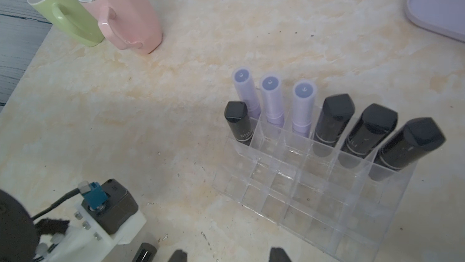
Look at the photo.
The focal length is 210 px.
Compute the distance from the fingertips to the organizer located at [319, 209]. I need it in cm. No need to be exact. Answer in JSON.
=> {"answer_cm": 15}
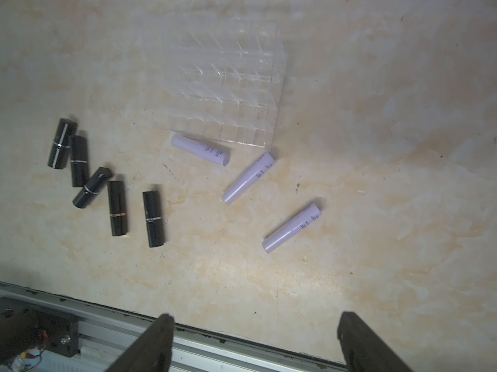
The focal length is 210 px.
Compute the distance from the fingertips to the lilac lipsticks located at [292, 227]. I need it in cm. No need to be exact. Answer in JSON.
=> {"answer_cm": 16}
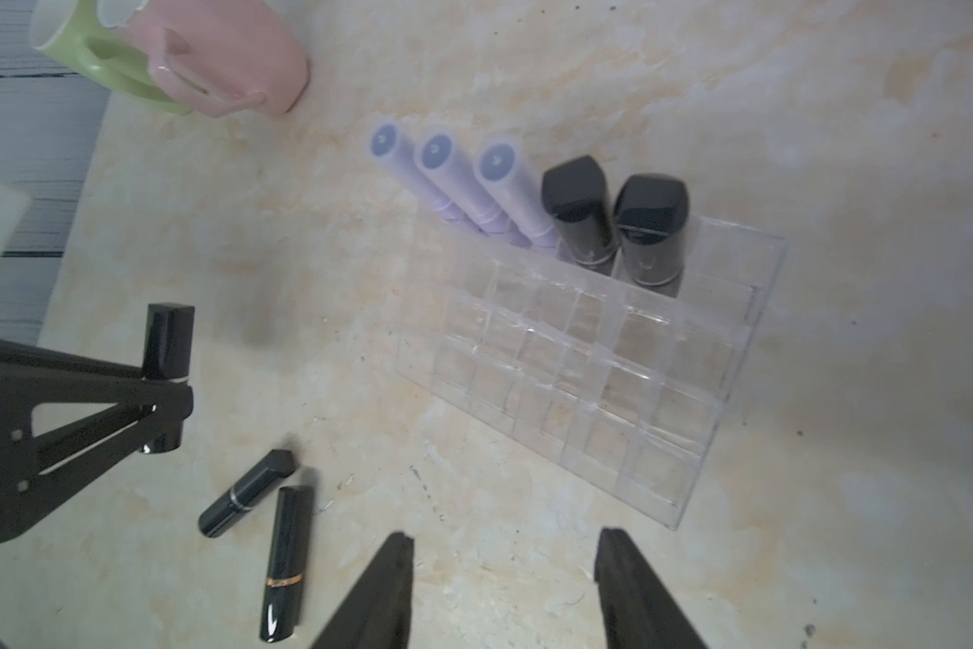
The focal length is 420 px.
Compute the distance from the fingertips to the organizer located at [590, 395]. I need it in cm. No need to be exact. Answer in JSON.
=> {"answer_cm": 12}
